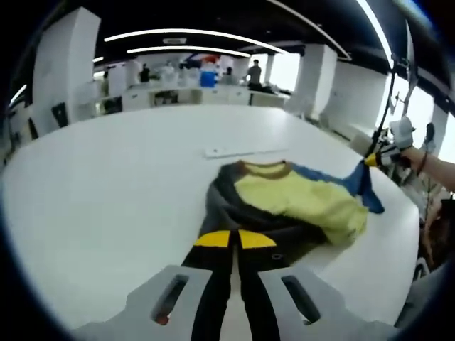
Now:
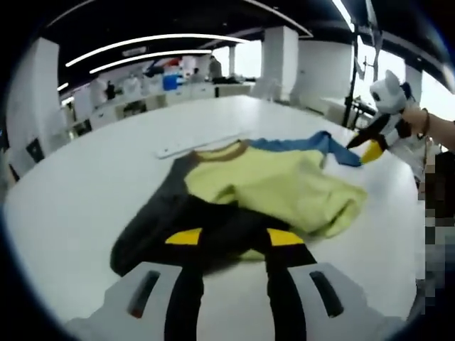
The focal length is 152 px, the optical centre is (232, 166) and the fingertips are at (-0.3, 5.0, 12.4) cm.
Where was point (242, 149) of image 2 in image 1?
[286, 171]
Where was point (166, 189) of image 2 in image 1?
[216, 192]
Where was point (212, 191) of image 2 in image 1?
[260, 204]
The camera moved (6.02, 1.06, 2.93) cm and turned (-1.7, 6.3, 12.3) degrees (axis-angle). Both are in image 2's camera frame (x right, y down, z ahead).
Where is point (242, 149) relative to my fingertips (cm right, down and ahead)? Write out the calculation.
Same point in image 1: (286, 171)
Lens distortion: too large to triangulate
Depth ≈ 32.9 cm
Right of the camera ≈ 2.0 cm
Down from the camera ≈ -3.8 cm
From the fingertips = (right, down, depth) − fingertips = (2.0, -3.8, 32.9) − (-0.3, 5.0, 12.4) = (2.3, -8.8, 20.5) cm
Between the fingers? no
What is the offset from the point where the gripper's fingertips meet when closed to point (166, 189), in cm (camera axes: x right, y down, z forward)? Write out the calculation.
Same point in image 1: (216, 192)
Lens distortion: too large to triangulate
Depth ≈ 21.1 cm
Right of the camera ≈ -10.1 cm
Down from the camera ≈ 3.4 cm
From the fingertips = (right, down, depth) − fingertips = (-10.1, 3.4, 21.1) − (-0.3, 5.0, 12.4) = (-9.8, -1.6, 8.7) cm
Between the fingers? no
